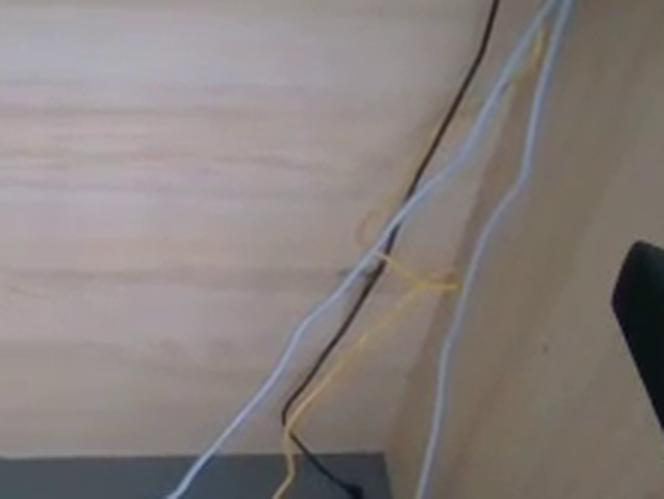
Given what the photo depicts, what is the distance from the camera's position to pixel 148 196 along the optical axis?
95.4 cm

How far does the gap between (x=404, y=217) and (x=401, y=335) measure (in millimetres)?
172

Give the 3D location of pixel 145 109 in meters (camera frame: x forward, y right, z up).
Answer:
(0.892, -0.165, 0.122)

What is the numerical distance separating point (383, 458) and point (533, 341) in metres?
0.412

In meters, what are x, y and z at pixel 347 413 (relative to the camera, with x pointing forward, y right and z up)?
(1.209, 0.017, -0.197)

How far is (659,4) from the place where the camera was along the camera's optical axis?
0.756m

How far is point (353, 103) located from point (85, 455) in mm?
561

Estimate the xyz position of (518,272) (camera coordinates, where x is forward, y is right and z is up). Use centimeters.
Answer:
(94.1, 16.3, -2.3)

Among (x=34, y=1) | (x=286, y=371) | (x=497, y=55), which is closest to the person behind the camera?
(x=34, y=1)

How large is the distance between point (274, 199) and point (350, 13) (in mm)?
200

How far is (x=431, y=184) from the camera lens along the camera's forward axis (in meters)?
0.994

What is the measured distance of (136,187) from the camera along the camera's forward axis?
3.105 ft

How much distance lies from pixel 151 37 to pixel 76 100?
89mm

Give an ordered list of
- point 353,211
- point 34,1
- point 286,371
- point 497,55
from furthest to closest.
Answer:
point 286,371, point 353,211, point 497,55, point 34,1

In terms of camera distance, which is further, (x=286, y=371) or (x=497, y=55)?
(x=286, y=371)

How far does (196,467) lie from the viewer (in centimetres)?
120.5

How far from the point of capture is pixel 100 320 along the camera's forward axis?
1052 millimetres

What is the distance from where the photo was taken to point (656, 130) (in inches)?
29.65

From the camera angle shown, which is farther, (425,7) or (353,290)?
(353,290)

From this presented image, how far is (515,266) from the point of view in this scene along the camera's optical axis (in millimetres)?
948

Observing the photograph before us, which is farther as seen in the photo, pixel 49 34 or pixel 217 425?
pixel 217 425

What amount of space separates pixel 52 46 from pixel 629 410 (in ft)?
1.754

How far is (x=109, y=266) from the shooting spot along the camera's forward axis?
100.1cm
